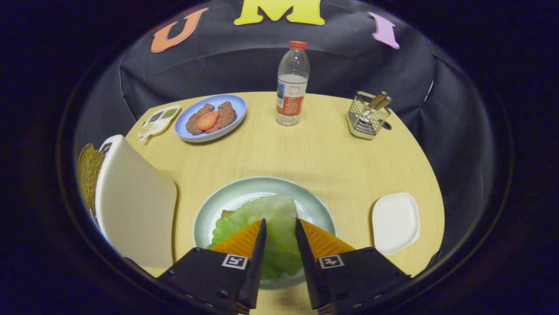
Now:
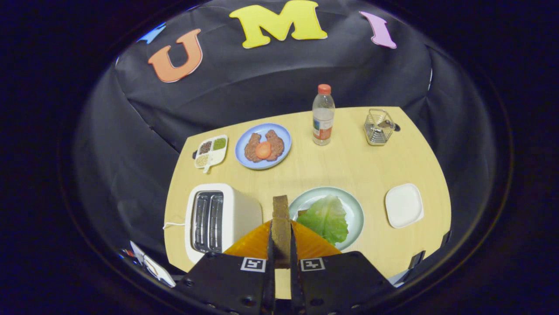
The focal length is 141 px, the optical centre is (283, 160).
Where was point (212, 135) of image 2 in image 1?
[168, 106]
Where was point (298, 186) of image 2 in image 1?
[238, 170]
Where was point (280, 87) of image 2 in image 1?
[257, 64]
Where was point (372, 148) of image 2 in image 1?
[355, 140]
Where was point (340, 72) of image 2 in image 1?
[330, 59]
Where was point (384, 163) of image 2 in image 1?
[370, 159]
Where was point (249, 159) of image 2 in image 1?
[188, 129]
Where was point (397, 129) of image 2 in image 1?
[388, 128]
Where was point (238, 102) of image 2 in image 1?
[208, 75]
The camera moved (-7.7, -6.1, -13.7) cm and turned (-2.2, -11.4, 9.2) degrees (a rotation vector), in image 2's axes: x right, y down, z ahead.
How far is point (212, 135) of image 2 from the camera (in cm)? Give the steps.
In image 1: (168, 106)
Lens distortion: too large to triangulate
Estimated depth ≈ 60.9 cm
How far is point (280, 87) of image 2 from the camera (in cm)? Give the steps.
In image 1: (257, 64)
Lens distortion: too large to triangulate
Estimated depth ≈ 58.0 cm
